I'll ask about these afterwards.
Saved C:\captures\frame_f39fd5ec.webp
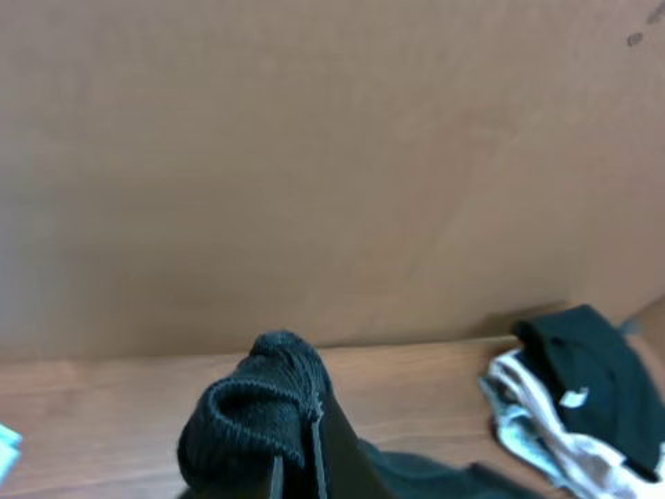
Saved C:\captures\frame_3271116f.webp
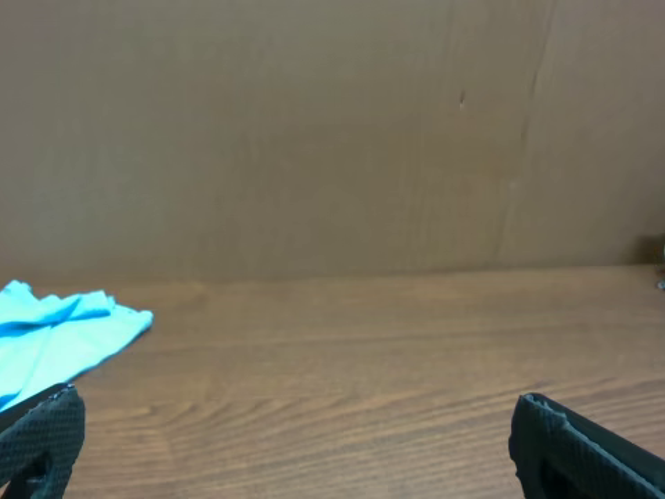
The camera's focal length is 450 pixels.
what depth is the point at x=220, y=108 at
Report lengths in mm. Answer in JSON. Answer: {"estimate_mm": 521}
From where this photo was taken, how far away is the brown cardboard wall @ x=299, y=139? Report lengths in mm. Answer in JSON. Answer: {"estimate_mm": 555}
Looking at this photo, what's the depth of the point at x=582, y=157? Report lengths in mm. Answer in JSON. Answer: {"estimate_mm": 655}
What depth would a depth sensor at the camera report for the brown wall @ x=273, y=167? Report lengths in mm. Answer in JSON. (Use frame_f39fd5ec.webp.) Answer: {"estimate_mm": 401}
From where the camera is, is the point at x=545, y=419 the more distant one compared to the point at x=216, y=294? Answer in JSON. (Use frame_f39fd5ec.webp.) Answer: {"estimate": true}
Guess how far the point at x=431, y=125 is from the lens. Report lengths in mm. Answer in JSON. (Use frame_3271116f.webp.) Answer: {"estimate_mm": 583}
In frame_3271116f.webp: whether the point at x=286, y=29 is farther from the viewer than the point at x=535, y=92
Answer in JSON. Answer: {"estimate": false}
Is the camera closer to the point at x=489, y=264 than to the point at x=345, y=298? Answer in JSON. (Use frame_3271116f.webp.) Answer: {"estimate": false}
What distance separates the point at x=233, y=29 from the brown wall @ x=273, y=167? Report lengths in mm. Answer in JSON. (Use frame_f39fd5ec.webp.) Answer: {"estimate_mm": 130}
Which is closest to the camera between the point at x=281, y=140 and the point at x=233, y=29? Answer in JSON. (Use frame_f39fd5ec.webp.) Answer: {"estimate": "point at x=233, y=29"}
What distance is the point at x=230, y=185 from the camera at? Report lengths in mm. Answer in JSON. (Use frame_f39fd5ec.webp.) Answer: {"estimate_mm": 405}
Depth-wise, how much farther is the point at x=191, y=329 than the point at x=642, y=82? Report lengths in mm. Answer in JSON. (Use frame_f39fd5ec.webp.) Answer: {"estimate_mm": 146}
